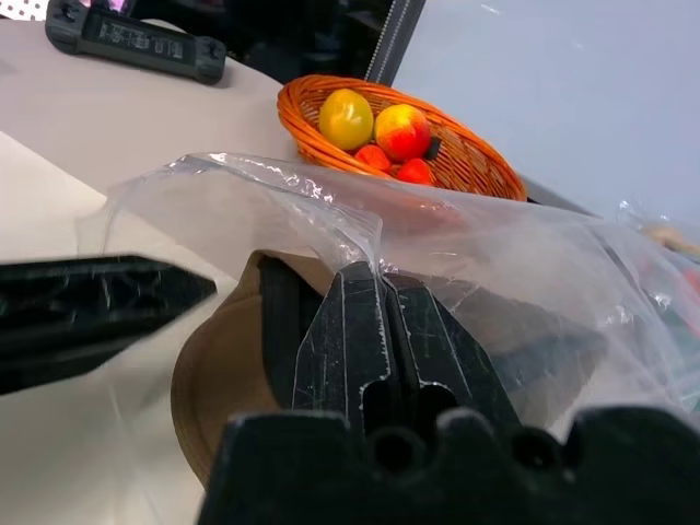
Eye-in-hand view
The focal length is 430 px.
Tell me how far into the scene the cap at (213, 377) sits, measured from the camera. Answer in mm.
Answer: Somewhere near 186 mm.
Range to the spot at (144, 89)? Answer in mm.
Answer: It's 501 mm away.
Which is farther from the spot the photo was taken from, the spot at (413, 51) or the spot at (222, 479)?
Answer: The spot at (413, 51), it's more distant.
